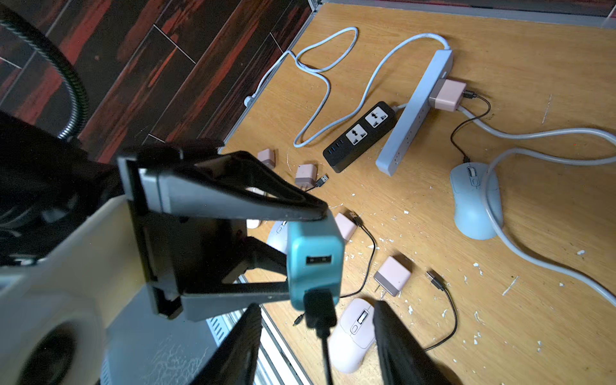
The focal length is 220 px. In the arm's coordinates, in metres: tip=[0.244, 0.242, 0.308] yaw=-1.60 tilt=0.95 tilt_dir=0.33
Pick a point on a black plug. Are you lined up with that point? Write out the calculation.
Black plug: pixel (320, 310)
Going straight down, the gripper lands at: (323, 315)
Offset right in the picture ≈ -0.002 m
Offset up in the picture ≈ 0.001 m
Picture right, in the arm's axes = (cos(yaw), sin(yaw)) = (cos(-1.60), sin(-1.60)) = (-0.029, -1.000)
Picture up, in the arm's axes = (-sin(yaw), cos(yaw)) = (1.000, -0.029)
Move = offset right × picture right + offset up × picture up = -0.002 × (-0.029, -1.000) + 0.001 × (1.000, -0.029) = (0.001, 0.002) m
Goal = tip + move = (0.244, 0.242) + (0.001, 0.002) = (0.245, 0.244) m
Length of the move = √(0.001² + 0.002²) = 0.002 m
Lined up (within 0.02 m)? 0.002 < 0.02, so yes
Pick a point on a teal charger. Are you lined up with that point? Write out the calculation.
Teal charger: pixel (314, 257)
Going straight down, the gripper lands at: (323, 315)
Offset right in the picture ≈ -0.003 m
Offset up in the picture ≈ 0.022 m
Picture right, in the arm's axes = (cos(yaw), sin(yaw)) = (cos(-1.60), sin(-1.60)) = (-0.029, -1.000)
Picture up, in the arm's axes = (-sin(yaw), cos(yaw)) = (1.000, -0.029)
Move = offset right × picture right + offset up × picture up = -0.003 × (-0.029, -1.000) + 0.022 × (1.000, -0.029) = (0.022, 0.002) m
Goal = tip + move = (0.244, 0.242) + (0.022, 0.002) = (0.266, 0.244) m
Length of the move = √(0.022² + 0.002²) = 0.022 m
Lined up (within 0.02 m)? 0.022 ≥ 0.02, so no
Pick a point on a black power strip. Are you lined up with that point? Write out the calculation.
Black power strip: pixel (359, 137)
Going straight down, the gripper lands at: (323, 315)
Offset right in the picture ≈ -0.032 m (measured in the arm's xy plane; from this camera angle, the point appears right of the landing spot)
Offset up in the picture ≈ 0.271 m
Picture right, in the arm's axes = (cos(yaw), sin(yaw)) = (cos(-1.60), sin(-1.60)) = (-0.029, -1.000)
Picture up, in the arm's axes = (-sin(yaw), cos(yaw)) = (1.000, -0.029)
Move = offset right × picture right + offset up × picture up = -0.032 × (-0.029, -1.000) + 0.271 × (1.000, -0.029) = (0.272, 0.024) m
Goal = tip + move = (0.244, 0.242) + (0.272, 0.024) = (0.516, 0.266) m
Length of the move = √(0.272² + 0.024²) = 0.273 m
Lined up (within 0.02 m)? 0.273 ≥ 0.02, so no
